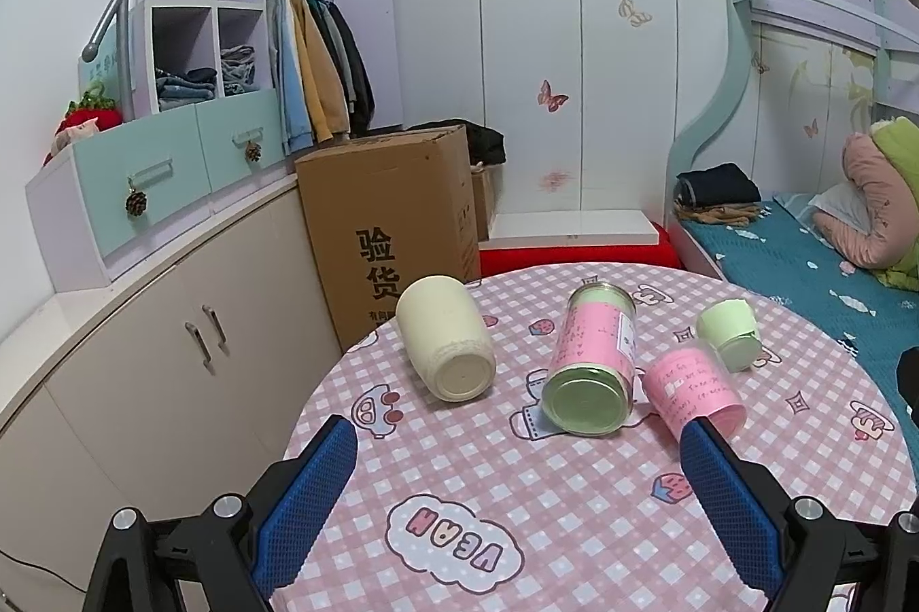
The green lid near (584, 401) is roughly 6.5 cm across.
Relative to the camera, the green cup near (727, 324) sits at a depth of 34.4 cm.
